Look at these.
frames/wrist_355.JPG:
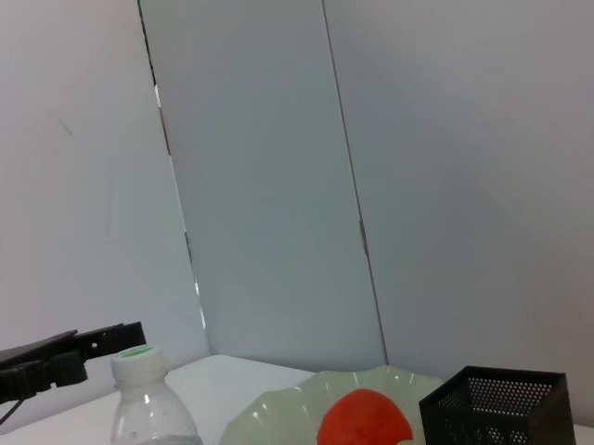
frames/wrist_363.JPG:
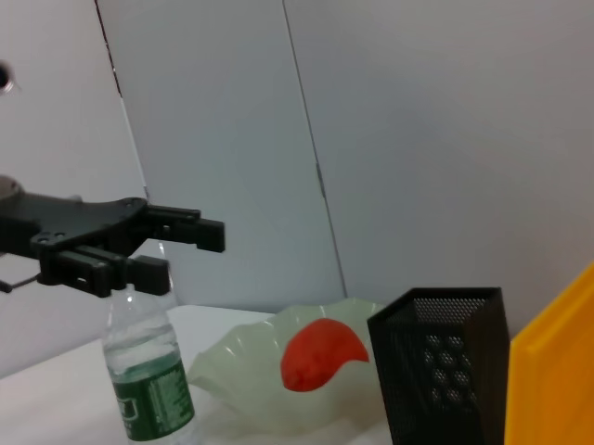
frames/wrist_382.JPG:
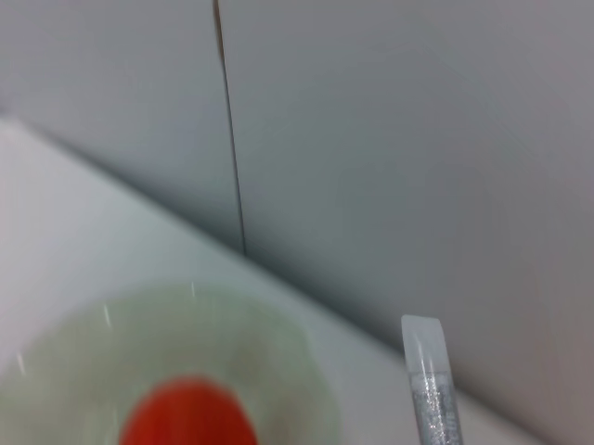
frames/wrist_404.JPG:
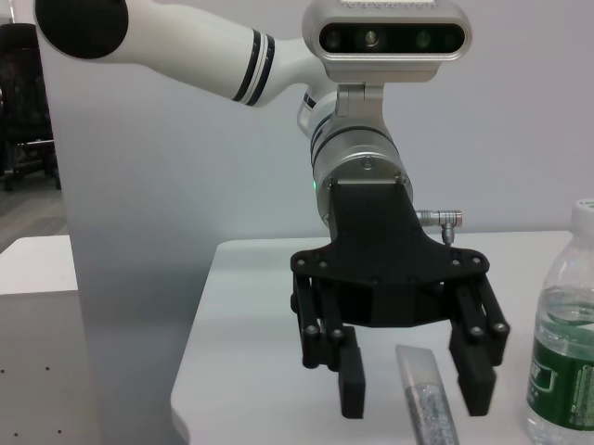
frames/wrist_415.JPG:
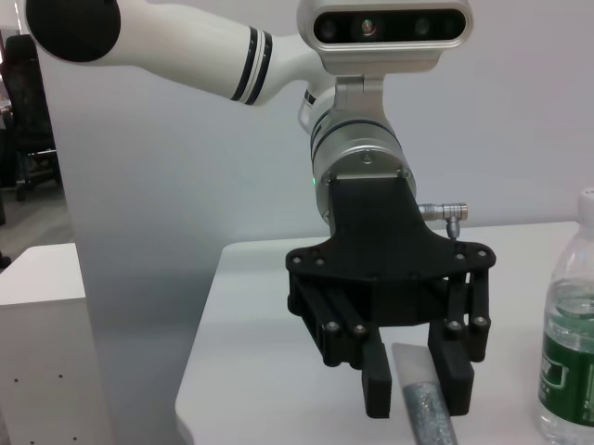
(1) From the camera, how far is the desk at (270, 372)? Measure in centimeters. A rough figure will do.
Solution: about 49 cm
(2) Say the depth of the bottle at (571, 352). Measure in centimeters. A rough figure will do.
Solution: about 36 cm
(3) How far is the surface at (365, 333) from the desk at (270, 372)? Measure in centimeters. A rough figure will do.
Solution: about 28 cm
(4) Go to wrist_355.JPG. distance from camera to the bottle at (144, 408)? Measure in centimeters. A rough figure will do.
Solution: about 36 cm
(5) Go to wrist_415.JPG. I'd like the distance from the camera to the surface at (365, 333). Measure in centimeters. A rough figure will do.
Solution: about 24 cm
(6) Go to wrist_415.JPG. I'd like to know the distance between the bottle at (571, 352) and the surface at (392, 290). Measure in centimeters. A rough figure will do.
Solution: about 17 cm
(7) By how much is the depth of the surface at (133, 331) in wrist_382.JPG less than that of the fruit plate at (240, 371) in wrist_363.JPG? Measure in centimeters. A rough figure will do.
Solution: 17 cm
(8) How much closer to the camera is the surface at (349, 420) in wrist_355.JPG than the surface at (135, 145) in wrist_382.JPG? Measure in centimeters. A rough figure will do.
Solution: 10 cm
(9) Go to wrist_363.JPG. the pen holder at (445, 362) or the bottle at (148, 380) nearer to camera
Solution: the pen holder
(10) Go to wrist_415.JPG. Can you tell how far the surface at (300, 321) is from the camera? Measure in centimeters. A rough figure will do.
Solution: about 58 cm
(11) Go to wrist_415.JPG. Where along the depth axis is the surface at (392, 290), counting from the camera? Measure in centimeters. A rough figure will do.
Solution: about 26 cm
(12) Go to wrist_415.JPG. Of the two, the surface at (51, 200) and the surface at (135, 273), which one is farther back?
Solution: the surface at (51, 200)
